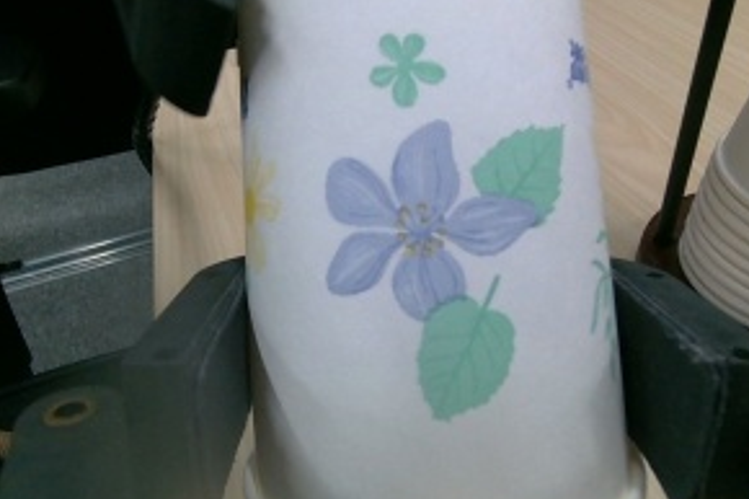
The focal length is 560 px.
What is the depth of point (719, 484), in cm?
6.2
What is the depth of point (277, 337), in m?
0.07
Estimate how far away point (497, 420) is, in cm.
5.9
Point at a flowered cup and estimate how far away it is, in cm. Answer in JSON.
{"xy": [445, 461], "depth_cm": 5.9}
